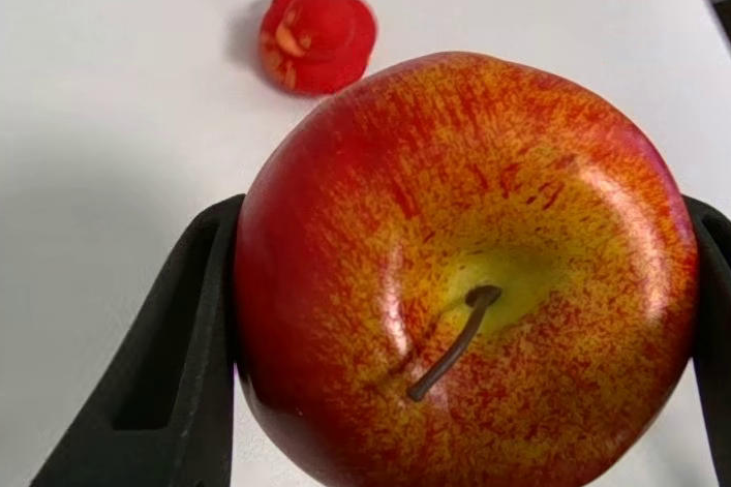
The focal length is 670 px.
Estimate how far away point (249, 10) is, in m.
0.28
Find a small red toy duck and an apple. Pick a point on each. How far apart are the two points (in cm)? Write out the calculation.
Small red toy duck: at (316, 25), depth ≈ 24.7 cm
Apple: at (464, 252), depth ≈ 9.0 cm
Gap in the image plane ≈ 9.3 cm
Depth gap = 24.7 - 9.0 = 15.7 cm
Distance = √(gap in the image plane² + depth gap²) = √(9.3² + 15.7²) = 18.2 cm
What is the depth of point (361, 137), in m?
0.09
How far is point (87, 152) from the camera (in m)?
0.23
